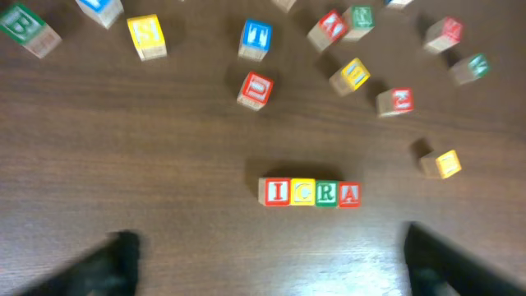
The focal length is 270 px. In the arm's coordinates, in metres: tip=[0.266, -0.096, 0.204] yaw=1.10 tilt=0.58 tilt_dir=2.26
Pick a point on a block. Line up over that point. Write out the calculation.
Block: at (22, 25)
Where the gripper would land: (213, 189)
Error right in the image ≈ -0.182 m
Error up in the image ≈ 0.155 m
Image right, in the arm's axes = (cos(yaw), sin(yaw)) = (cos(1.10), sin(1.10)) = (0.454, 0.891)
Image up, in the arm's axes = (-sin(yaw), cos(yaw)) = (-0.891, 0.454)
Move = error right * image right + error up * image up = -0.182 * (0.454, 0.891) + 0.155 * (-0.891, 0.454) = (-0.221, -0.092) m
Target = tip + move = (0.266, -0.096) + (-0.221, -0.092) = (0.045, -0.188) m
Distance to move = sqrt((-0.221)^2 + (-0.092)^2) = 0.239 m
Lined up before the move (within 0.02 m)? 0.239 >= 0.02, so no
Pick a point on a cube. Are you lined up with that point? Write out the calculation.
Cube: at (256, 35)
Where the gripper would land: (213, 189)
Error right in the image ≈ 0.041 m
Error up in the image ≈ 0.177 m
Image right, in the arm's axes = (cos(yaw), sin(yaw)) = (cos(1.10), sin(1.10)) = (0.454, 0.891)
Image up, in the arm's axes = (-sin(yaw), cos(yaw)) = (-0.891, 0.454)
Move = error right * image right + error up * image up = 0.041 * (0.454, 0.891) + 0.177 * (-0.891, 0.454) = (-0.139, 0.117) m
Target = tip + move = (0.266, -0.096) + (-0.139, 0.117) = (0.127, 0.021) m
Distance to move = sqrt((-0.139)^2 + 0.117^2) = 0.182 m
Lined up (within 0.02 m)? 0.182 >= 0.02, so no
